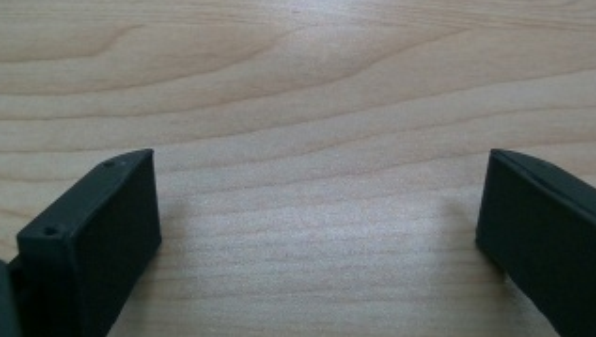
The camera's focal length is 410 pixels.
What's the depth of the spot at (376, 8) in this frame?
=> Its depth is about 13.9 cm.
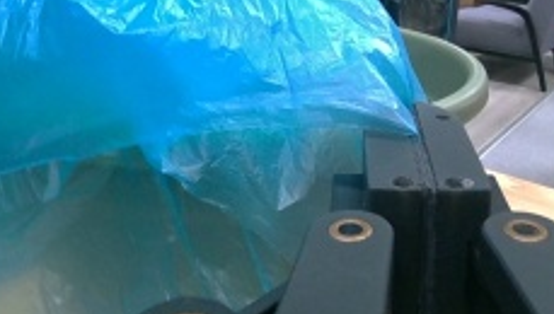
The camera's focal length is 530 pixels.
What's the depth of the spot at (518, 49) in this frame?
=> Its depth is about 311.6 cm.
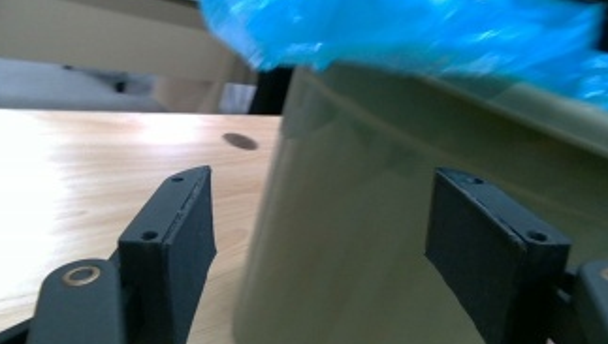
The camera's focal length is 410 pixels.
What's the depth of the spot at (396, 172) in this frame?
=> Its depth is about 15.7 cm.
